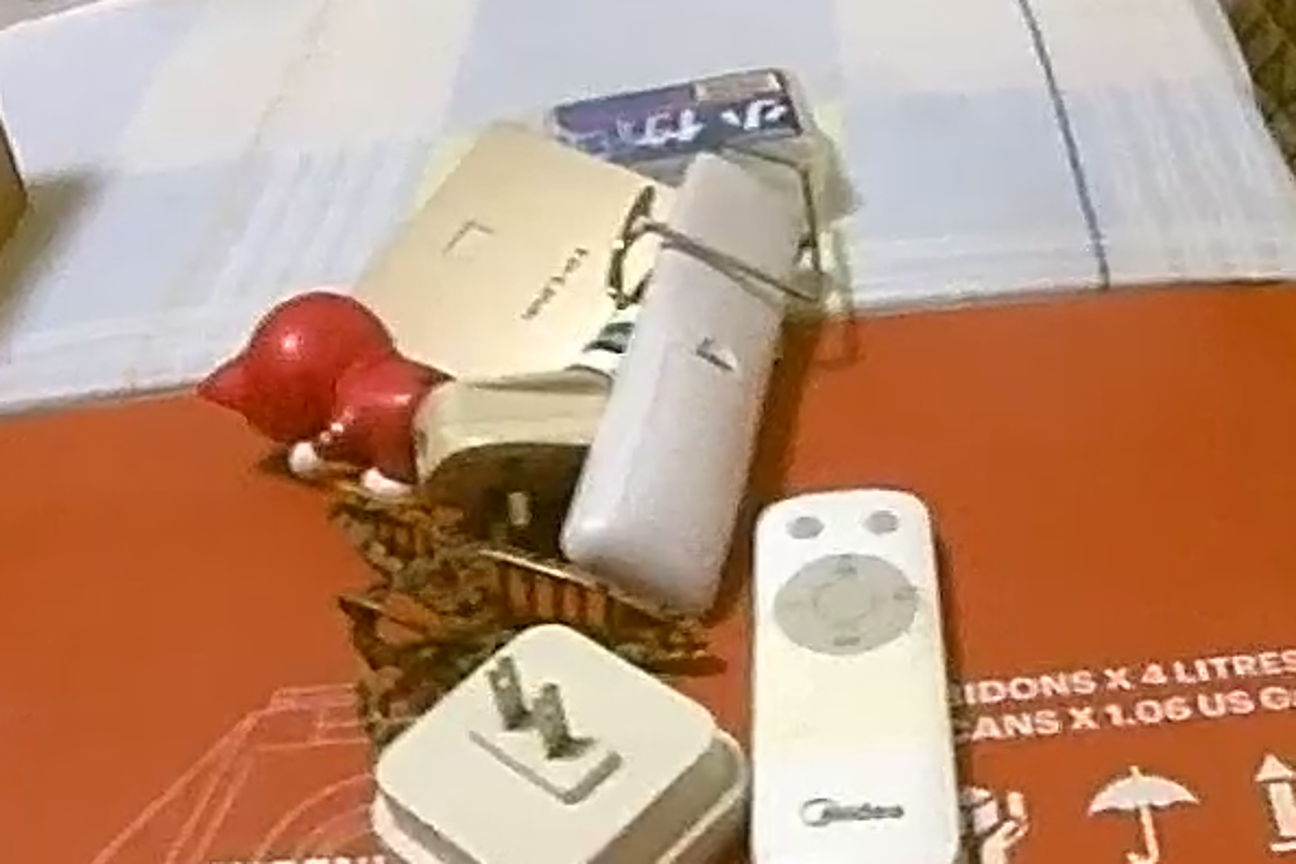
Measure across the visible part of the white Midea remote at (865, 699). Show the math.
Real span: about 4.2 cm
Edges: (751, 699), (948, 699)
Apparent span = 948 - 751 = 197 px
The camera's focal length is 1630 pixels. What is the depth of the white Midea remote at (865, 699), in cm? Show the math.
Distance = focal length * real span / apparent span = 1630 * 4.2 / 197 = 34.8 cm
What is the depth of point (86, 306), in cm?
51.7
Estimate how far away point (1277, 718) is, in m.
0.353
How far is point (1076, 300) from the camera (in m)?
0.471
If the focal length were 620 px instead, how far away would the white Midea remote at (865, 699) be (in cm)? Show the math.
Distance = focal length * real span / apparent span = 620 * 4.2 / 197 = 13.2 cm
